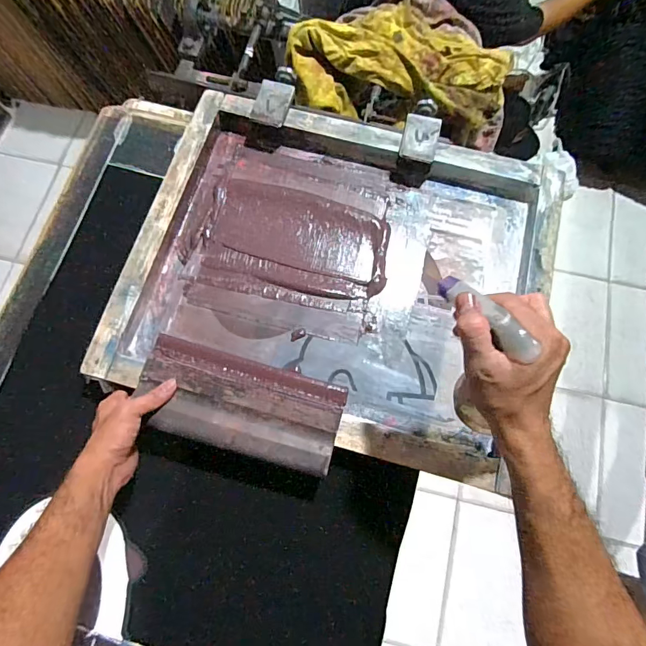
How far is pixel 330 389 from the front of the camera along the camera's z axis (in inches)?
19.96

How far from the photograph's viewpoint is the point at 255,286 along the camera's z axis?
0.597m

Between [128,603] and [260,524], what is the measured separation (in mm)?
174

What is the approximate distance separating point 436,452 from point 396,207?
35.9cm

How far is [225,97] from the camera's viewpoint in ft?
2.134

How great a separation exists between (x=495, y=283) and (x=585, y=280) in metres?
0.948

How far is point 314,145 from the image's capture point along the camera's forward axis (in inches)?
25.77

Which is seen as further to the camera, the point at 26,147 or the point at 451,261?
the point at 26,147

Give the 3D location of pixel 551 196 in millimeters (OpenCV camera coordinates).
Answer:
(332, -184, 606)

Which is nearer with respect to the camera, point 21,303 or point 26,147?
point 21,303

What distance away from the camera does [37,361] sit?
1.947 ft

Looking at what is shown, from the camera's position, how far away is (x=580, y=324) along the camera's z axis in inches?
51.67

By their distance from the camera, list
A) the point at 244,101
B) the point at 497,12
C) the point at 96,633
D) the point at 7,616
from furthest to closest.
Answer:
the point at 497,12, the point at 244,101, the point at 96,633, the point at 7,616

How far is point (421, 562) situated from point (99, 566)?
98.9 centimetres

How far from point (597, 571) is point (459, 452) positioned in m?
0.208

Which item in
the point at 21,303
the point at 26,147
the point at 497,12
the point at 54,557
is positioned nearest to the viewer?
the point at 54,557

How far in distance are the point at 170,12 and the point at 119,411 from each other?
110.5 cm

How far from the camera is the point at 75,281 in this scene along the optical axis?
62.4cm

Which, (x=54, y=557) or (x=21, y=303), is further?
(x=21, y=303)

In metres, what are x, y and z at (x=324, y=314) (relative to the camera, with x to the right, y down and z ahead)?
(0.002, -0.012, 0.588)

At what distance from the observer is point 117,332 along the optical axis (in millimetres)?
537

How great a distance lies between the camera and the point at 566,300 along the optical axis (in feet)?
4.369

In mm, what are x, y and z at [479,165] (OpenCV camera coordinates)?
(229, -231, 613)
